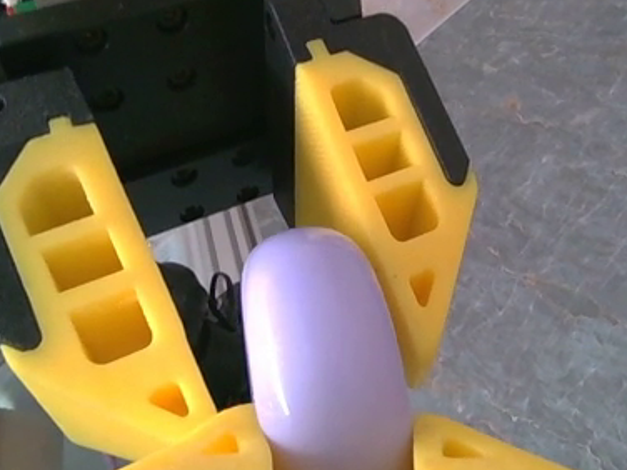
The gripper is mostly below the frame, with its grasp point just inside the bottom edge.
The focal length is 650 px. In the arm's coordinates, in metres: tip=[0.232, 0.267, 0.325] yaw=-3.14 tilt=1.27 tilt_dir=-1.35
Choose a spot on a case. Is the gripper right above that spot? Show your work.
Case: at (329, 377)
Going straight down, the gripper lands at: (352, 447)
Gap right in the picture ≈ 0.009 m (measured in the arm's xy plane; from this camera angle, the point appears left of the landing spot)
Gap up in the picture ≈ 0.001 m
Picture right, in the arm's axes = (cos(yaw), sin(yaw)) = (cos(-3.14), sin(-3.14)) = (-1.000, -0.002)
Picture up, in the arm's axes = (-sin(yaw), cos(yaw)) = (0.002, -1.000)
Move = gap right × picture right + gap up × picture up = 0.009 × (-1.000, -0.002) + 0.001 × (0.002, -1.000) = (-0.009, -0.001) m
Goal = tip + move = (0.232, 0.267) + (-0.009, -0.001) = (0.223, 0.266) m
Length of the move = √((-0.009)² + (-0.001)²) = 0.009 m
Lined up (within 0.02 m)? 0.009 < 0.02, so yes
